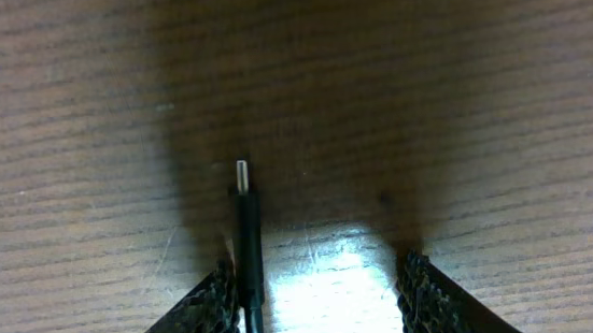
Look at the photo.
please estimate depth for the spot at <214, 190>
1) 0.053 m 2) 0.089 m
2)

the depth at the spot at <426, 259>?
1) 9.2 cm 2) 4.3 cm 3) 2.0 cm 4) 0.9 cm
1)

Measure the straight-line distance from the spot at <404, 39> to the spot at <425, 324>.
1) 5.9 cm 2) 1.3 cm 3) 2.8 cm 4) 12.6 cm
1)

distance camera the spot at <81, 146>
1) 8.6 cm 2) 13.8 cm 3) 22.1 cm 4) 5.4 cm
1)

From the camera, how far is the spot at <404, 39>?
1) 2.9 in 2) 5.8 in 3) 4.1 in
1)

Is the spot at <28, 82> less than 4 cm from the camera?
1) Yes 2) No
2)

